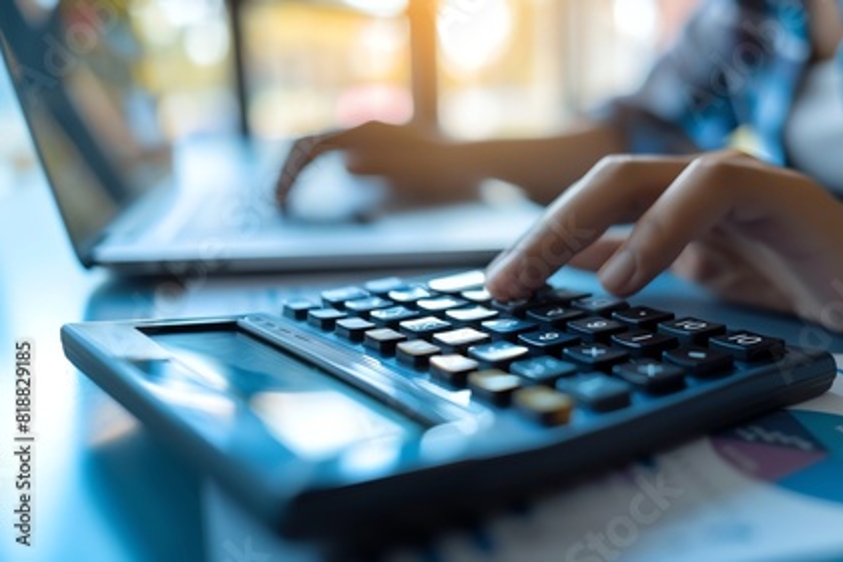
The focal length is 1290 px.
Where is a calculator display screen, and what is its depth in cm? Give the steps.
Pixel: (288, 392)
Edges: (151, 336), (412, 438)
Span in pixels = √((412 - 151)² + (438 - 336)²) = 280 px
Physical span ≈ 6.6 cm
Distance from the camera = focal length × physical span / span in pixels = 1290 × 6.6 / 280 = 30.4 cm
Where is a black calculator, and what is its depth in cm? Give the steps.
Pixel: (430, 392)
Edges: (87, 374), (833, 374)
Span in pixels = 833 - 87 = 746 px
Physical span ≈ 17.3 cm
Distance from the camera = focal length × physical span / span in pixels = 1290 × 17.3 / 746 = 29.9 cm
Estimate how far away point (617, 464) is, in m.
0.278
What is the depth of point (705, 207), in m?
0.384
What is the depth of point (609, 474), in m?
0.281
